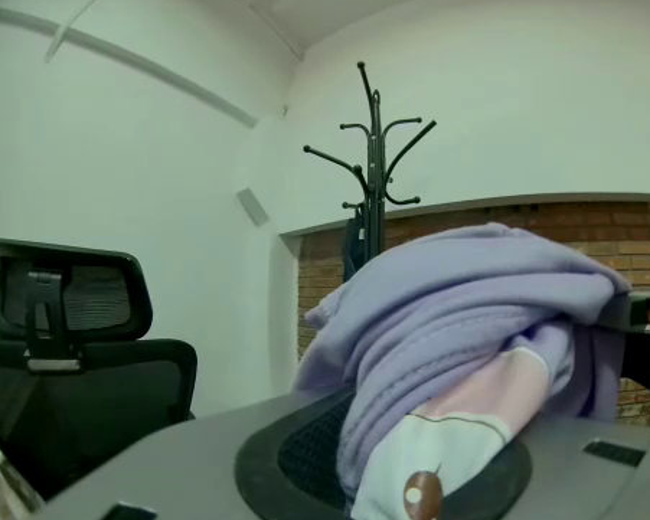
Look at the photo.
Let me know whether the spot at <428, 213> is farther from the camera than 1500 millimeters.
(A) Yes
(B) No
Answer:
B
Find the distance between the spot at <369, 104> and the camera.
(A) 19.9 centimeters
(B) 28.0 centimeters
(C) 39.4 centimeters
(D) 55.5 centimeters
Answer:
D
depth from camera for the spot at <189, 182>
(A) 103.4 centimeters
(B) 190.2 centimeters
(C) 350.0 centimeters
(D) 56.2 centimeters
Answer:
A
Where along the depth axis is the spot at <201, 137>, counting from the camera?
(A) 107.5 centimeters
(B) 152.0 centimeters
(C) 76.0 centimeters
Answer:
A
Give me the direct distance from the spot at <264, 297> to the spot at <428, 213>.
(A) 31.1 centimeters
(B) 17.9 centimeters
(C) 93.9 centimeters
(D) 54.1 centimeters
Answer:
C
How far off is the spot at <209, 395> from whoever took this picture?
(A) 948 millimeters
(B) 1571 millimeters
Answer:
A
